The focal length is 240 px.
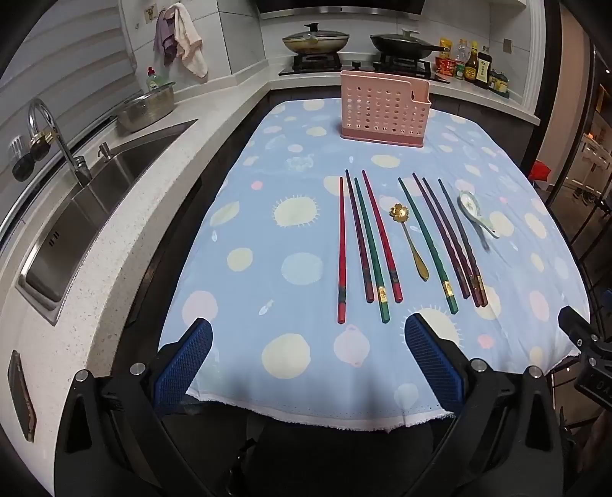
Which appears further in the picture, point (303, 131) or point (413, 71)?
point (413, 71)

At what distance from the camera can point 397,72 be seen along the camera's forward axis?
0.762 meters

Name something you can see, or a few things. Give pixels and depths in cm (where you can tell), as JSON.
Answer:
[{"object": "faucet", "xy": [50, 130]}, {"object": "blue dotted tablecloth", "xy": [295, 268], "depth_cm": 27.0}, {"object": "white ceramic spoon", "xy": [476, 214], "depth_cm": 29.4}, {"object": "gold flower spoon", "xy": [411, 241], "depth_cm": 28.1}, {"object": "pink perforated utensil holder", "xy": [384, 111], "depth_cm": 39.1}, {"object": "steel sink", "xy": [77, 218]}]

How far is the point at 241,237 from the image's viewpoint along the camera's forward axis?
0.306 m

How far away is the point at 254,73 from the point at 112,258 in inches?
43.18

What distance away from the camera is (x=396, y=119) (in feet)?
1.311

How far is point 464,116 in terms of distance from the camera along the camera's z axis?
73.3cm

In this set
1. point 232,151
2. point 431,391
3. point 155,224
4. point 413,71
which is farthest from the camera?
point 413,71

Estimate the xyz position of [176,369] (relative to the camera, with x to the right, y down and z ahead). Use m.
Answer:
(-0.049, 0.046, 0.070)

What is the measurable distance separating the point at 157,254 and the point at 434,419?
387mm

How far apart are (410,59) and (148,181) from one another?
1.181m

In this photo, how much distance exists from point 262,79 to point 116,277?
92.7cm

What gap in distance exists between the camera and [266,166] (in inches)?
15.89

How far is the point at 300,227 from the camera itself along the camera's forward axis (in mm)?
309

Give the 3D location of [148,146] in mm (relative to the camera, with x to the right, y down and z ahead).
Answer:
(-464, -300, 531)

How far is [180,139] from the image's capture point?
428 mm

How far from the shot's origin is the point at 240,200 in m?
0.351

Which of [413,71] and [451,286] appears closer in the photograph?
[451,286]
